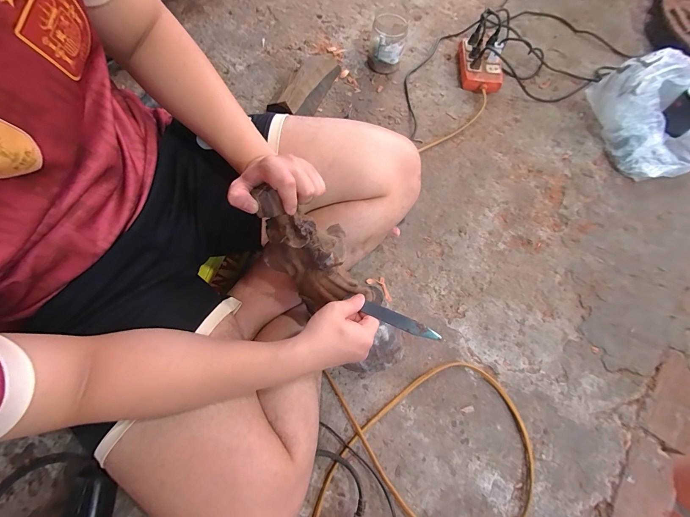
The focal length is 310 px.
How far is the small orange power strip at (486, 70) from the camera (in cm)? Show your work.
Endpoints: (465, 39), (465, 90)
Physical span ≈ 14.5 cm
Span in the image = 90 - 39 = 51 px
Depth = focal length × physical span / span in the image = 310 × 14.5 / 51 = 88.1 cm
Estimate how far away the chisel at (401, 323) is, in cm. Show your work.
Endpoints: (363, 306), (441, 339)
Physical span ≈ 10.8 cm
Span in the image = √((441 - 363)² + (339 - 306)²) = 85 px
Depth = focal length × physical span / span in the image = 310 × 10.8 / 85 = 39.4 cm
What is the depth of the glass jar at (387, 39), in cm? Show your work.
Endpoints: (393, 13), (379, 73)
Physical span ≈ 16.3 cm
Span in the image = √((393 - 379)² + (73 - 13)²) = 62 px
Depth = focal length × physical span / span in the image = 310 × 16.3 / 62 = 81.5 cm
